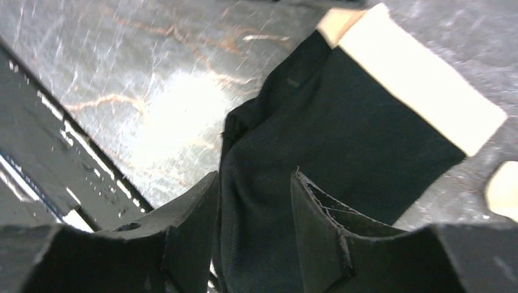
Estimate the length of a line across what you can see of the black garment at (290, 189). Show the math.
Real size ~ 18.6 cm
Opposite edges: (214, 263), (389, 94)
Size in pixels = sqrt((389 - 214)**2 + (263 - 94)**2) = 243 px
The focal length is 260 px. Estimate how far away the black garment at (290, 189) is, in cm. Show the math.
Distance from the camera = focal length * real size / size in pixels = 260 * 18.6 / 243 = 19.9 cm
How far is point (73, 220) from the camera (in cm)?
22.2
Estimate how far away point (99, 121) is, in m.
0.22
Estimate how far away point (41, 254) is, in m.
0.03
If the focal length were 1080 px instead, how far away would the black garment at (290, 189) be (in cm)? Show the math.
Distance from the camera = focal length * real size / size in pixels = 1080 * 18.6 / 243 = 82.7 cm
